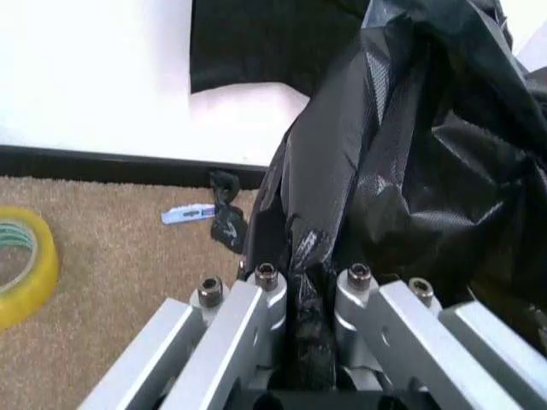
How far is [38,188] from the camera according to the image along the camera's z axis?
1.477 feet

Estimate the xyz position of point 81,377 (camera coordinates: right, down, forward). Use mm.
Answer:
(-249, 168, 358)

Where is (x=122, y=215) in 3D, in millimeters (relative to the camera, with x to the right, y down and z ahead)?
(-262, 12, 484)

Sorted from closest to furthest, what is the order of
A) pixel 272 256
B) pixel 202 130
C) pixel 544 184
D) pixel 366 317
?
pixel 366 317
pixel 272 256
pixel 544 184
pixel 202 130

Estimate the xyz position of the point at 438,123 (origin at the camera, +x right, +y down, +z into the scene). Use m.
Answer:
(0.084, -0.031, 0.137)

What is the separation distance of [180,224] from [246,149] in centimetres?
16.5

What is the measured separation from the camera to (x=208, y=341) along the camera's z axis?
0.223ft

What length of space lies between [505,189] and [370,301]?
10.9 centimetres

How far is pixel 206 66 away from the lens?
36.8 centimetres

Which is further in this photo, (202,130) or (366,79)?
(202,130)

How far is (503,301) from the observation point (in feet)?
0.479

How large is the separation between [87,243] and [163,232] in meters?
0.117

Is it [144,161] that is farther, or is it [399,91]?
[144,161]

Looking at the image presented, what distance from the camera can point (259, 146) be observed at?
549mm

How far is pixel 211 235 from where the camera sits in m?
0.530

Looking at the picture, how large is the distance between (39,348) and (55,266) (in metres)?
0.083

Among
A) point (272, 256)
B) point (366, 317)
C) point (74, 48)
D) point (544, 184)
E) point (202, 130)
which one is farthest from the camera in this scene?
point (202, 130)

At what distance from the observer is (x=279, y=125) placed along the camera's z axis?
1.731ft

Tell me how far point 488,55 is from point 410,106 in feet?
0.108

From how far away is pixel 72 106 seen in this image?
0.401 metres

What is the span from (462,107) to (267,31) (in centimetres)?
29.5

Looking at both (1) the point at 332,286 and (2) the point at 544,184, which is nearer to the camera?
(1) the point at 332,286

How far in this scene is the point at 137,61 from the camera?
38.5 cm
